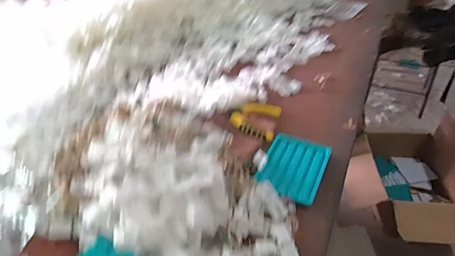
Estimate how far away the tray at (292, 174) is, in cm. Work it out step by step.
Opposite edges: (266, 153), (324, 175)
Physical size ≈ 10.0 cm
Apparent size = √((324 - 266)² + (175 - 153)²) = 62 px
Focal length ≈ 360 px
Distance = focal length × physical size / apparent size = 360 × 10.0 / 62 = 58.1 cm
